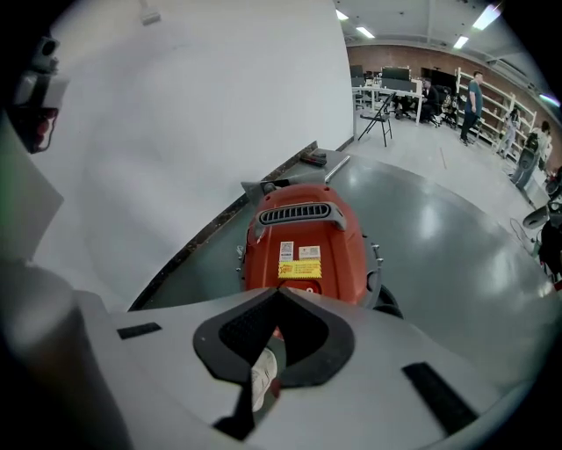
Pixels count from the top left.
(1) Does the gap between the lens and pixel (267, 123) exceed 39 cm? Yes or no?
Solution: Yes.
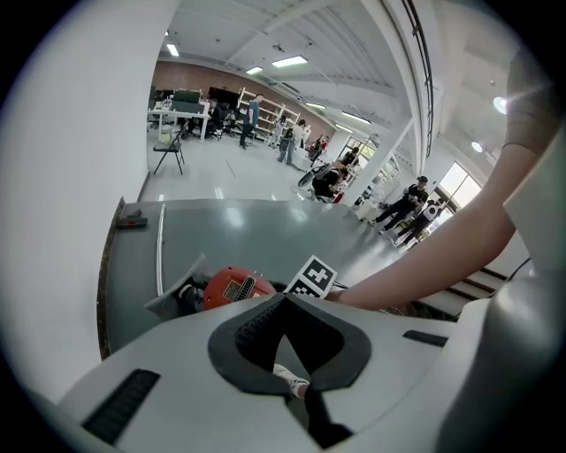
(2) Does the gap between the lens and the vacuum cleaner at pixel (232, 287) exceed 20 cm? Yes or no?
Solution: Yes.
